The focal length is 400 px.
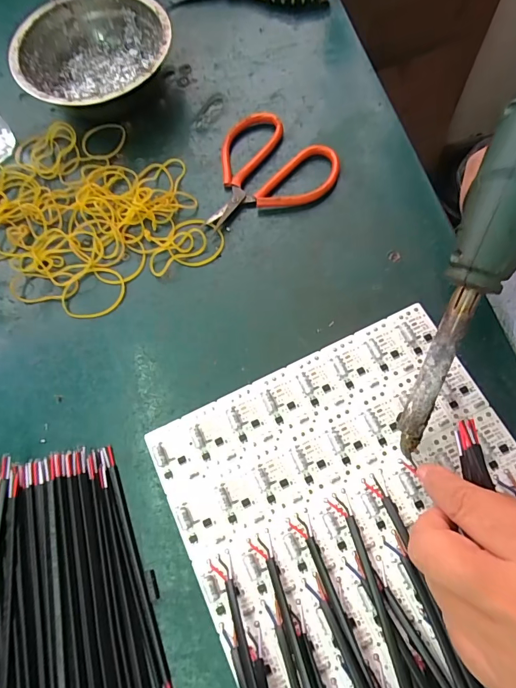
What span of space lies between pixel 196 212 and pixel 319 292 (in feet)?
0.381

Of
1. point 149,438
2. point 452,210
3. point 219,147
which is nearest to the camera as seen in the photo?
point 149,438

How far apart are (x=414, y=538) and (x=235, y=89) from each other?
0.361m

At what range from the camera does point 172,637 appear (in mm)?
216

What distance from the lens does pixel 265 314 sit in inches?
11.01

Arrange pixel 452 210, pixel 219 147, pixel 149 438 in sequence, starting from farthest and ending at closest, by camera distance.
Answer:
pixel 452 210 > pixel 219 147 > pixel 149 438

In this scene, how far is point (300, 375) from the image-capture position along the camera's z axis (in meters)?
0.262

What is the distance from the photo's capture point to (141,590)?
22.3 centimetres

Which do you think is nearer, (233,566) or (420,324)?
(233,566)

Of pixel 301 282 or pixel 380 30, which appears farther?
pixel 380 30

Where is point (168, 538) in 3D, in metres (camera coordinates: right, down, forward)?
(-0.053, 0.116, 0.234)

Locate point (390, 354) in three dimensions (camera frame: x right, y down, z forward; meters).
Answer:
(0.088, 0.007, 0.262)

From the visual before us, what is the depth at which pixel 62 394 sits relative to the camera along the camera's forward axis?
10.57 inches

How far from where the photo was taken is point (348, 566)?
0.222m

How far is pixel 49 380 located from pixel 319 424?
185mm

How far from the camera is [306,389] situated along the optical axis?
0.828ft

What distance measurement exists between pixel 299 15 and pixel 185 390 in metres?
0.354

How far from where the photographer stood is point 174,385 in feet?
0.874

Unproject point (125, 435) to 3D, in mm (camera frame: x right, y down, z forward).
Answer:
(-86, 59, 257)

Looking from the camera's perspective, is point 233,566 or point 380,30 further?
point 380,30

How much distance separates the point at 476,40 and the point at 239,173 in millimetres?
746

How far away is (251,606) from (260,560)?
24 millimetres

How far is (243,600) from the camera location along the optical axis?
219 mm
